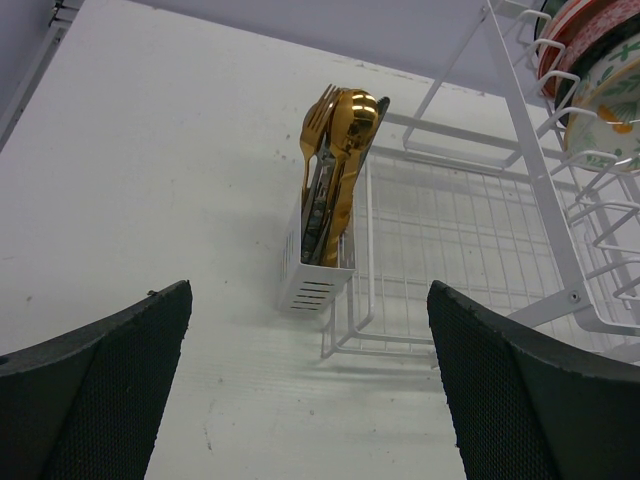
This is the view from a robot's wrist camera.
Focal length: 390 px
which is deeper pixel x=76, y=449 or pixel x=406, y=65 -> pixel x=406, y=65
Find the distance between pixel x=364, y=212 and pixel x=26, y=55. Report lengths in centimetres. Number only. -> 49.0
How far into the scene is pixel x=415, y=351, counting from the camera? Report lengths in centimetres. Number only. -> 43.4
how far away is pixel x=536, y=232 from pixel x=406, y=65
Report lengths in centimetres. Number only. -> 35.7
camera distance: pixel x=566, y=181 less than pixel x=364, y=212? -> no
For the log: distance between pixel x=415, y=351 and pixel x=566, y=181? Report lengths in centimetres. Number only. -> 43.4
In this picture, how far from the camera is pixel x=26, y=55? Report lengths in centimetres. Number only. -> 50.8
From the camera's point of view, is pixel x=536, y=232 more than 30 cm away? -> yes
